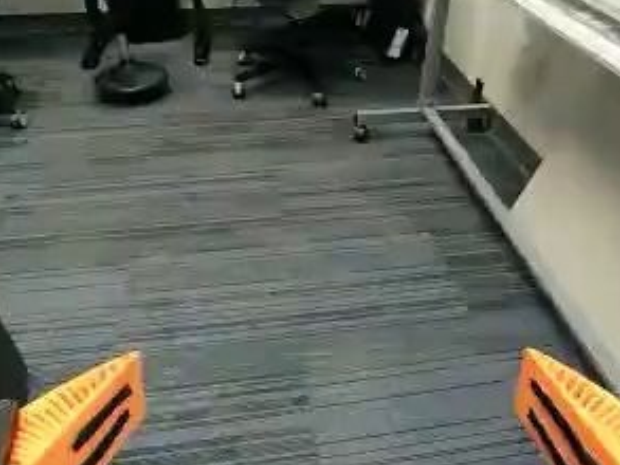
I'd like to know the distance between the point at (134, 39) and the point at (89, 280). In meters, please. 1.88 meters
Estimate the distance between the camera and the point at (210, 345). In meters, please. 1.22 meters
Quick check: how far is the point at (307, 322) from the point at (434, 451)? In meters, please. 0.43 meters
I'd like the distance from the camera to the point at (549, 250). In meters, please. 1.37 meters
Find the distance between the point at (96, 193) and the camera. In meters, please. 1.72 meters
The point at (134, 39): less than 5 meters from camera? Write 1 for yes and 0 for no. 1
What distance is the point at (307, 322) from the camera at? In meters, please. 1.27 meters
Estimate the camera's range to the point at (434, 451). In meters, please. 1.01 meters
